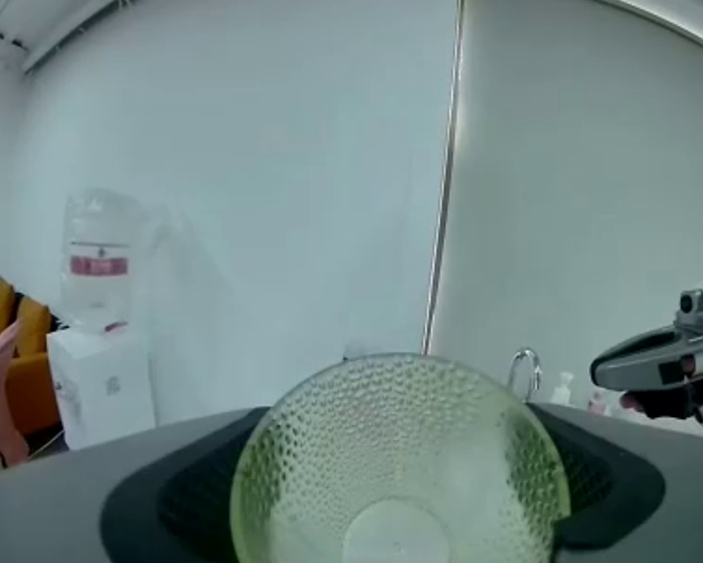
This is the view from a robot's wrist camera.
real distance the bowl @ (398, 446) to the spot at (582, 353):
40.8 in
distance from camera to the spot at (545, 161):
30.2 in
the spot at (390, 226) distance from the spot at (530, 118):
25.8 in
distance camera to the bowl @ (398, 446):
3.8 in
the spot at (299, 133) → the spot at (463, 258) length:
26.9 in
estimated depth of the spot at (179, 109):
40.3 in
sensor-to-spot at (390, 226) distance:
31.5 in
